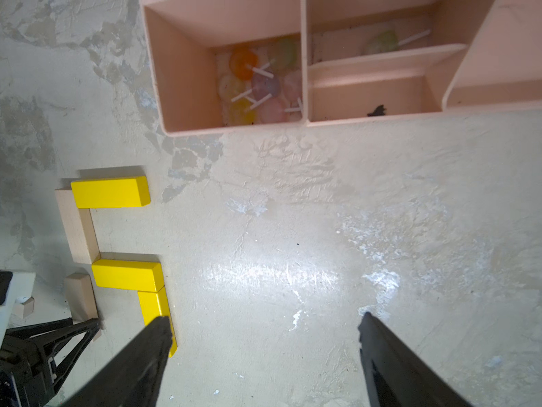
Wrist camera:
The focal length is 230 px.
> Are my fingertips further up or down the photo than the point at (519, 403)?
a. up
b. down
a
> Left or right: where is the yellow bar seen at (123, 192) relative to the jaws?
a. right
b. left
b
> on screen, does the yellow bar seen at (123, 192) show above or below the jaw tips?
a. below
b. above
b
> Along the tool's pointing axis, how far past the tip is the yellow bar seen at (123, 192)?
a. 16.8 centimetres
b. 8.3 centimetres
a
